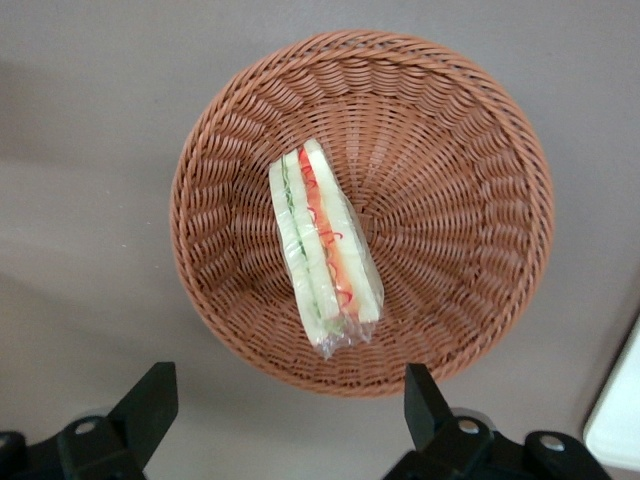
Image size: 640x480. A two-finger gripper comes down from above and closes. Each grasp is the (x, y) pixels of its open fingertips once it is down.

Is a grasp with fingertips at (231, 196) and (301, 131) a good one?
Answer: No

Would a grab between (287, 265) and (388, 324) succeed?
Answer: No

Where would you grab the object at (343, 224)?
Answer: [[274, 303], [396, 258]]

